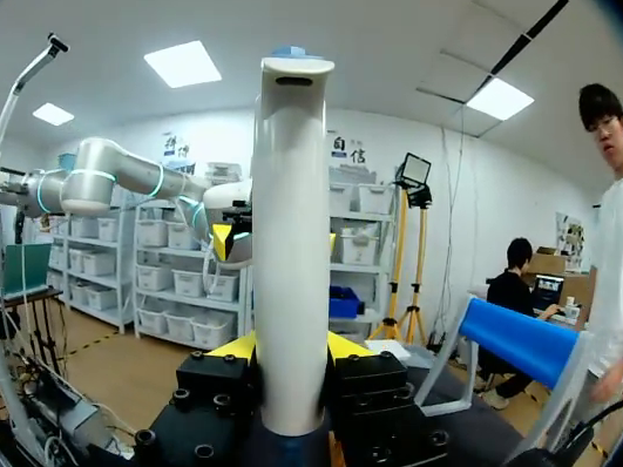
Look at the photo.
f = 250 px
If I'm looking through this camera, how far away is the surface at <465, 414> (metres)?
0.35 meters
For this image, determine the depth of the surface at <414, 148>. [metres]
2.53 meters
What is the distance between the camera and the surface at <410, 273> (metres)?
2.42 meters
